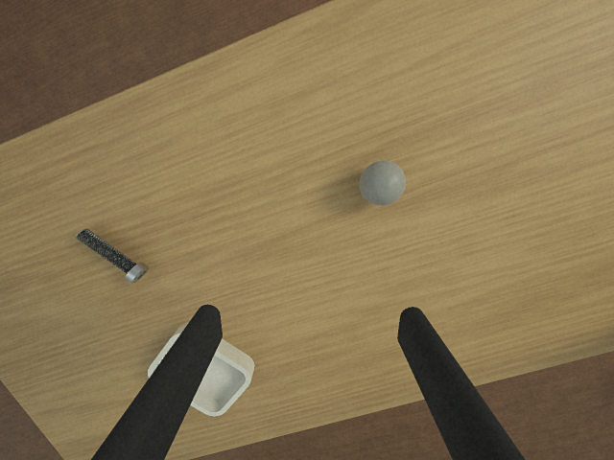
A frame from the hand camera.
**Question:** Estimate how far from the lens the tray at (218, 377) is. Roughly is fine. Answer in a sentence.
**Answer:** I'd say 0.36 metres.

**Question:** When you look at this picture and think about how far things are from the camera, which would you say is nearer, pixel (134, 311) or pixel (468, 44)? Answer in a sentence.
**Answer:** The nearer one is pixel (468, 44).

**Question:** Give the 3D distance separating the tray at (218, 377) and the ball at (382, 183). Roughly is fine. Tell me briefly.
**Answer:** About 0.34 metres, straight-line.

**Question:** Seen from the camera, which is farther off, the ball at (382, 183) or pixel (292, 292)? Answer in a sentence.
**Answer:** Pixel (292, 292) is further.

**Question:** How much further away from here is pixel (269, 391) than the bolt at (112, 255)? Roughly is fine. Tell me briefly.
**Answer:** 0.07 metres, approximately.

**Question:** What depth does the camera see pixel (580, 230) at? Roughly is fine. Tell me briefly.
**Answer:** About 0.30 metres from the camera.

